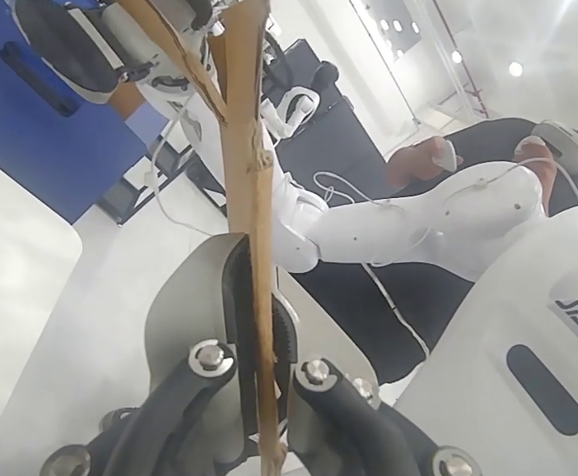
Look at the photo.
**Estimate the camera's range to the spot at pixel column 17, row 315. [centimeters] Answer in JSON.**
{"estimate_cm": 45}

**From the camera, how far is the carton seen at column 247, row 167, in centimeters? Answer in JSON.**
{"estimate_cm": 12}

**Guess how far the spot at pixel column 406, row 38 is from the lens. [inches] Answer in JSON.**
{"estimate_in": 256}

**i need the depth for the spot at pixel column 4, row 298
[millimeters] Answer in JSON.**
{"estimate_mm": 448}

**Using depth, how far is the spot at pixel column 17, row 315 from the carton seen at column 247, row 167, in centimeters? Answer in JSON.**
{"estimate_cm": 47}

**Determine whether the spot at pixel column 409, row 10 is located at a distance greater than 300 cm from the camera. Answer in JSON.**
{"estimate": true}

